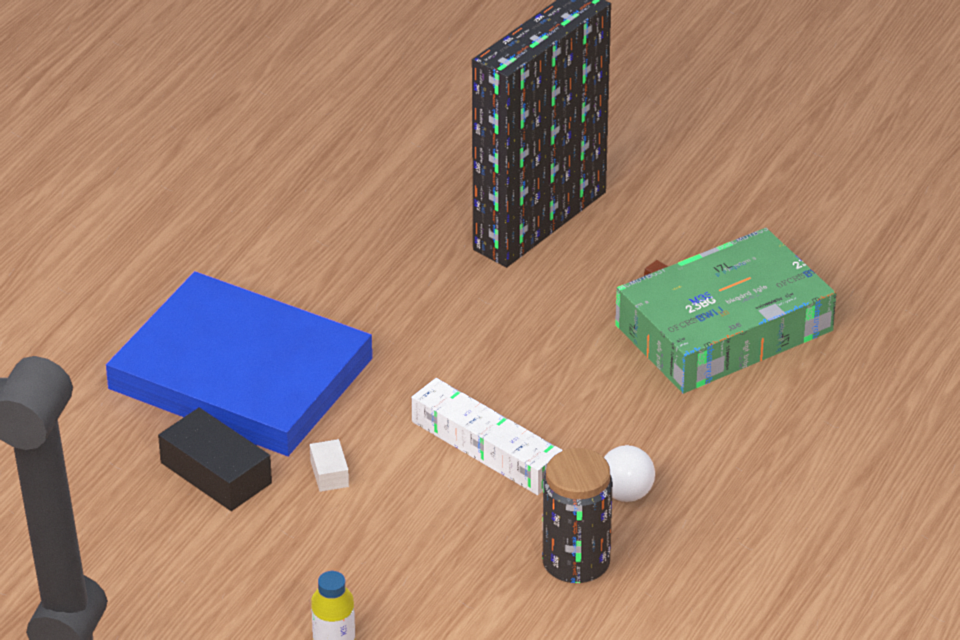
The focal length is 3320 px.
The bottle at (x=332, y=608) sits 361 cm from the camera.
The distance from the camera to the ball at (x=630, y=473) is 380 cm.
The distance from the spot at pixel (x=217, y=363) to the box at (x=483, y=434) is 34 cm.
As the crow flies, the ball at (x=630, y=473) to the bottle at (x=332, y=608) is 41 cm.
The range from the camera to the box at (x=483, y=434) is 387 cm.
